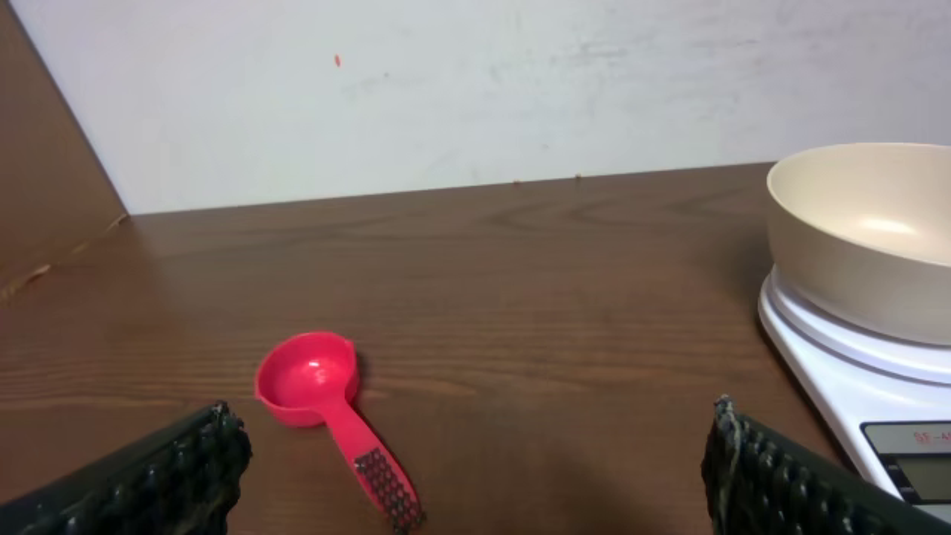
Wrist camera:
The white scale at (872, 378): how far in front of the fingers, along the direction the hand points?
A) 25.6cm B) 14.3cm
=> B
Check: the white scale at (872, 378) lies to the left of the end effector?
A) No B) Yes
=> A
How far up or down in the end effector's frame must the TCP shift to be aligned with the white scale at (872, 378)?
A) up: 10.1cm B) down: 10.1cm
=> B
